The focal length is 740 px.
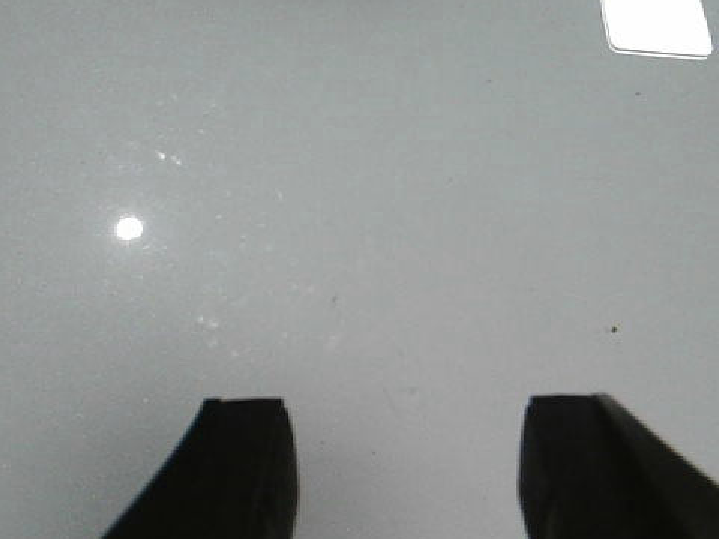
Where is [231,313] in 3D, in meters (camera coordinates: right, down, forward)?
(-0.065, 0.022, 0.381)

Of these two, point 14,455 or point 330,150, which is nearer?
point 14,455

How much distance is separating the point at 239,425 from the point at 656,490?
5.5 centimetres

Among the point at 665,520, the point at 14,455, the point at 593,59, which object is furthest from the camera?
the point at 593,59

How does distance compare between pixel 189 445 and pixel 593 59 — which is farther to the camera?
pixel 593 59

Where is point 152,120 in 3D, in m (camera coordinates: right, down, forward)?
(-0.120, -0.086, 0.435)

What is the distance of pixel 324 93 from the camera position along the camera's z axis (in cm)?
45.3

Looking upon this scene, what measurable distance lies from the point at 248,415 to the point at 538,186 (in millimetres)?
352

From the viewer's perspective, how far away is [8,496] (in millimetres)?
334

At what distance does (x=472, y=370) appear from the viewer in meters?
0.374

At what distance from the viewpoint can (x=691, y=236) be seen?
1.383ft

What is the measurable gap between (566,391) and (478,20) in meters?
0.261

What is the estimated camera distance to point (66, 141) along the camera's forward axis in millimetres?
424

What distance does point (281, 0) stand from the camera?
0.488 meters

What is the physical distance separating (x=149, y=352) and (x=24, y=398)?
5.8cm

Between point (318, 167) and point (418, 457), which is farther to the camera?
point (318, 167)

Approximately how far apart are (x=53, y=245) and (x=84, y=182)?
4.1cm

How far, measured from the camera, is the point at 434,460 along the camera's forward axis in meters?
0.352

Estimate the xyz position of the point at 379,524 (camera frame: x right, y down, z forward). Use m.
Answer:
(0.009, 0.115, 0.337)

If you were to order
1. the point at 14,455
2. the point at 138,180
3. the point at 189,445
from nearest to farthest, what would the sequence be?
the point at 189,445 → the point at 14,455 → the point at 138,180

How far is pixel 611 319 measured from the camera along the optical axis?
1.290 feet

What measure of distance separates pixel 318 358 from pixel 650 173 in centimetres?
23.2

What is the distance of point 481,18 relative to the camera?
49.4 cm
